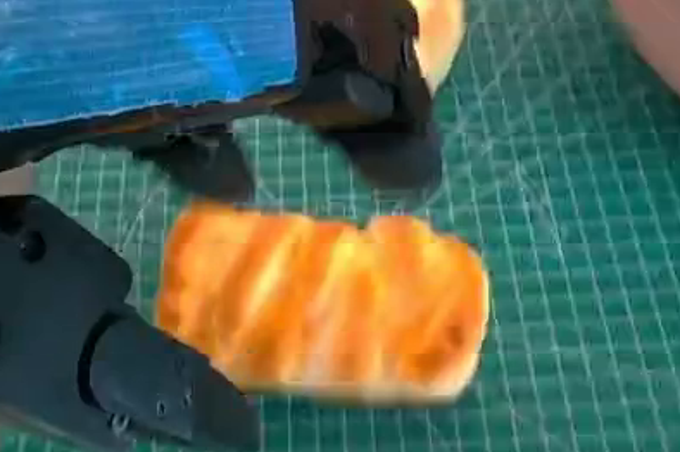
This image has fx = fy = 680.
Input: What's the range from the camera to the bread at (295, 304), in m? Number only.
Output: 0.21
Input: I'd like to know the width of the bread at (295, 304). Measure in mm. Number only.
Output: 56
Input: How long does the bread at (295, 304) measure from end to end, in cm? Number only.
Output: 10
